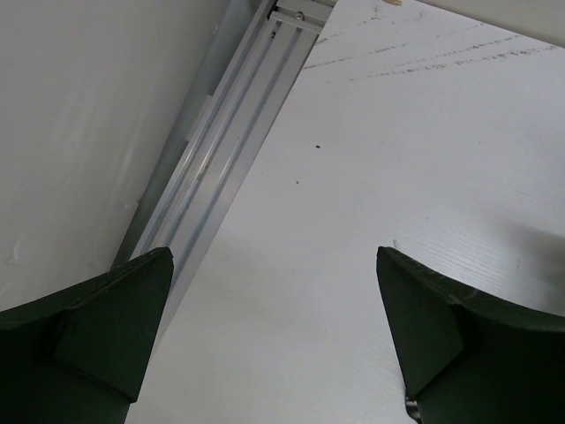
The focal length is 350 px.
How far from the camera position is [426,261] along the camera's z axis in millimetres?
365

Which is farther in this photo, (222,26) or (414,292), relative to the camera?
(222,26)

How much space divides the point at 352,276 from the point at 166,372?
23.9cm

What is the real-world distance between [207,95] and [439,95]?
0.322 meters

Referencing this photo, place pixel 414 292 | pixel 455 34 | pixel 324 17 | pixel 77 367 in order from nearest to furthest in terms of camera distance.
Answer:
pixel 77 367, pixel 414 292, pixel 455 34, pixel 324 17

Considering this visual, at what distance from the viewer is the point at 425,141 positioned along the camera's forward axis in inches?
15.08

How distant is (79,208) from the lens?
0.383m

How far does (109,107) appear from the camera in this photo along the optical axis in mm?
372

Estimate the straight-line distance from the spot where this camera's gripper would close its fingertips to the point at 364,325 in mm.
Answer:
254

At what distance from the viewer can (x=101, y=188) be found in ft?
1.332

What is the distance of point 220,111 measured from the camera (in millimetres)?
458

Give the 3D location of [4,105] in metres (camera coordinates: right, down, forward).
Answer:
(-0.219, -0.087, 0.268)

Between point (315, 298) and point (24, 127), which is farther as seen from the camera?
point (315, 298)

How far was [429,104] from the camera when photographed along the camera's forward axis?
0.388 m

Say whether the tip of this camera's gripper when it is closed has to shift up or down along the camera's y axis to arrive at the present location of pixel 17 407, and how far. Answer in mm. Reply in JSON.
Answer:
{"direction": "down", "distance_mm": 22}

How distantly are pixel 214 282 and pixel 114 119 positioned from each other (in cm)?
21.5

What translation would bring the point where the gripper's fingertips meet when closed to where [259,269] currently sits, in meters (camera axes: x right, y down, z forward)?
(-0.023, 0.044, 0.243)

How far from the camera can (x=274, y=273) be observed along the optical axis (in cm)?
38.9

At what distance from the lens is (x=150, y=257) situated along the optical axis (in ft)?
0.426

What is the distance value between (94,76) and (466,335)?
38.4 cm

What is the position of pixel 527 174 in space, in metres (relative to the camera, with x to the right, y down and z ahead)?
(0.256, -0.045, 0.361)

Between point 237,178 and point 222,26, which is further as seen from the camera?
point 222,26

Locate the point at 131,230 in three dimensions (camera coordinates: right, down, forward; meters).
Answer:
(-0.216, 0.018, 0.485)

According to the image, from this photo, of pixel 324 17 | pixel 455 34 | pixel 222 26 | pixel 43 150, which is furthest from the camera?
pixel 222 26

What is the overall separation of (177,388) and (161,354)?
0.138 ft

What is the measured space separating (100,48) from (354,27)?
28.4 centimetres

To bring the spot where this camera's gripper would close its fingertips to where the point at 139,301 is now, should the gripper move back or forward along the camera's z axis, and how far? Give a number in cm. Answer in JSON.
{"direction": "back", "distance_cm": 3.0}
